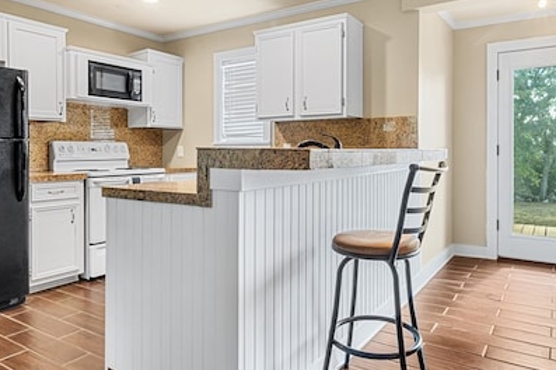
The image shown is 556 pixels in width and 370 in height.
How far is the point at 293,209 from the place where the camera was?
1939mm

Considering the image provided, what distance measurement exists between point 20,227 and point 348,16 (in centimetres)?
299

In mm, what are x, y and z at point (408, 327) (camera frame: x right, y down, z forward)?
(581, 629, 2003)

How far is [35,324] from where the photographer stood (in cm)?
303

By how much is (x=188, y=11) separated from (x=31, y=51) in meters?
1.46

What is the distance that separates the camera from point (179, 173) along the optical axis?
487cm

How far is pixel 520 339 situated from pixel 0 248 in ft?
11.3

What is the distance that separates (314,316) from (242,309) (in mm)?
610

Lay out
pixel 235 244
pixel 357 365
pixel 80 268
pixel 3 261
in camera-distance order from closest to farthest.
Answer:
pixel 235 244, pixel 357 365, pixel 3 261, pixel 80 268

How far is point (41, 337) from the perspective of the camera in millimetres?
2821

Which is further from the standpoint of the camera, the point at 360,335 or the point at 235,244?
the point at 360,335

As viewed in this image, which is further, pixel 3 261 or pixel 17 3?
pixel 17 3

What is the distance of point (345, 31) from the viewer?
3644mm

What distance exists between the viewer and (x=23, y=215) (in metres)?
3.34

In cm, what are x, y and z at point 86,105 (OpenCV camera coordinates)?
(-197, -82, 469)

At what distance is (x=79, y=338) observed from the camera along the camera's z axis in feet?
9.17

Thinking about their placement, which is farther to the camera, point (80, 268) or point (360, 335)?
point (80, 268)

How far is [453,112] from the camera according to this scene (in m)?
4.69

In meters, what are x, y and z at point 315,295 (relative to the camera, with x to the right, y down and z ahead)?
(0.18, 0.52, 2.17)

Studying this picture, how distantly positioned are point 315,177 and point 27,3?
356 cm

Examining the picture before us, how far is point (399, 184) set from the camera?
311 cm

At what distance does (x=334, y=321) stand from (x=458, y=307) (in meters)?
1.66

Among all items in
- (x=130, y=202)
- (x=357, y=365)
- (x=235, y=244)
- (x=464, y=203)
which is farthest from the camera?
(x=464, y=203)
